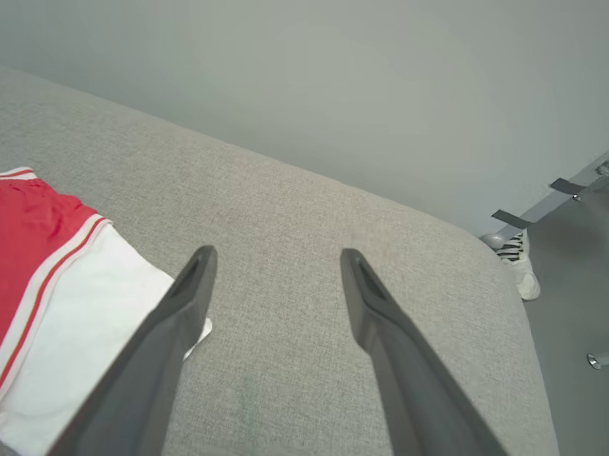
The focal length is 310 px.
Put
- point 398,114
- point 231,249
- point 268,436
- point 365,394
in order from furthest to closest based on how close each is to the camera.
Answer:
1. point 398,114
2. point 231,249
3. point 365,394
4. point 268,436

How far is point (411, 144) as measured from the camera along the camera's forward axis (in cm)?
51.0

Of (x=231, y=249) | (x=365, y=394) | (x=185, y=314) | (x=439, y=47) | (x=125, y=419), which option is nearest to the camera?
(x=125, y=419)

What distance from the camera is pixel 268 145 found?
1.867 ft

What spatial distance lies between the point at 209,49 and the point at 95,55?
0.236 meters

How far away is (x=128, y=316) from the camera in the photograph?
206mm

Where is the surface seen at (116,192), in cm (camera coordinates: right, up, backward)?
(-17.0, 3.2, -26.4)

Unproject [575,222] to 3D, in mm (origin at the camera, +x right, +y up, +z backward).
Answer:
(1011, 20, -1264)

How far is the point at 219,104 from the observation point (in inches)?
20.84

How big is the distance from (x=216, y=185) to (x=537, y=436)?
360mm

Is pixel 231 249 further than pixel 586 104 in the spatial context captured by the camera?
No

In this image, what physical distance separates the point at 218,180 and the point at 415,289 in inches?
8.84

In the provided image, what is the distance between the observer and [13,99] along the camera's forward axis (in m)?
0.294

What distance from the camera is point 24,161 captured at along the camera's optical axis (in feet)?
0.819

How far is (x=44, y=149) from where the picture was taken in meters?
0.265

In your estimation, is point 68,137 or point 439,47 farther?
point 439,47

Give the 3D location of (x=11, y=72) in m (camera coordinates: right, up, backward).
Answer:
(-0.354, 0.191, -0.327)

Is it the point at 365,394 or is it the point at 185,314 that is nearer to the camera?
the point at 185,314

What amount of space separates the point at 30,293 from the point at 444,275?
1.199ft

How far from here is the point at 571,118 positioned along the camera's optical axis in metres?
0.430

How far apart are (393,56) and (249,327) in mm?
386

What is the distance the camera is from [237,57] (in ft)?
1.514

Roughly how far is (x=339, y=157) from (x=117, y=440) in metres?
0.540
